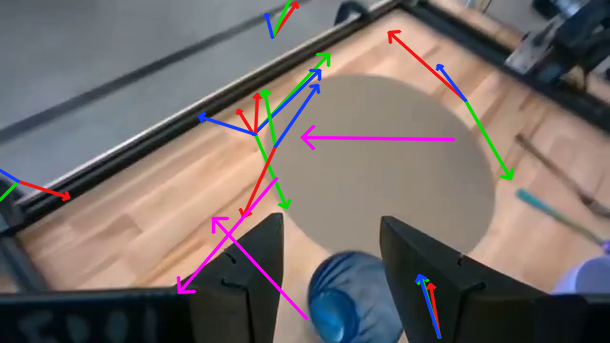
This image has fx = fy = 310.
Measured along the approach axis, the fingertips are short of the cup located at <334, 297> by 18.6 cm.
